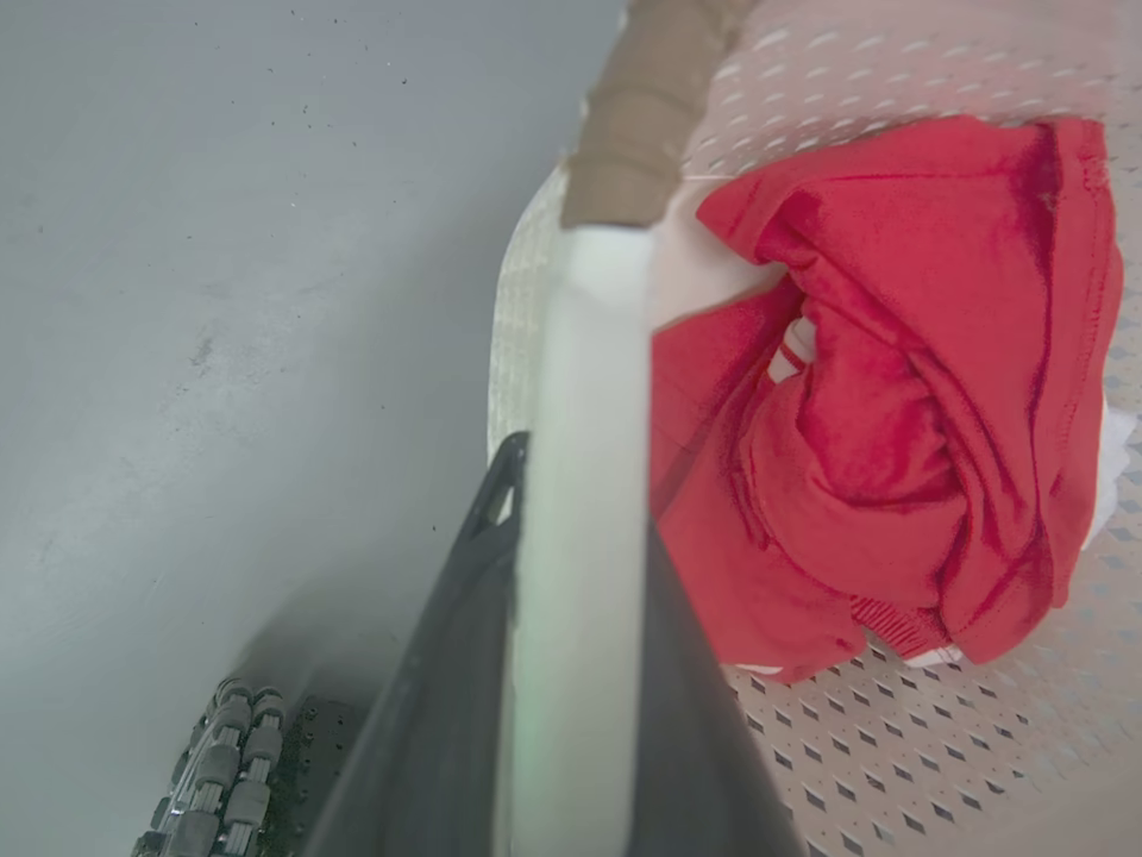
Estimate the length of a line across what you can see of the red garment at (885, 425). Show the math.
Actual span ≈ 19.4 cm
Endpoints: (883, 638), (888, 132)
Span in the image = √((888 - 883)² + (638 - 132)²) = 506 px
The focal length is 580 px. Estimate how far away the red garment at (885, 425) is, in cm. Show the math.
Distance from the camera = focal length × actual span / span in the image = 580 × 19.4 / 506 = 22.2 cm
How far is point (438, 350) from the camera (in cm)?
39.0
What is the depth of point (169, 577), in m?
0.401
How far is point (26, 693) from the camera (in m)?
0.378
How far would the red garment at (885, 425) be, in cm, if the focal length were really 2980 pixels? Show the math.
Distance from the camera = focal length × actual span / span in the image = 2980 × 19.4 / 506 = 114.3 cm
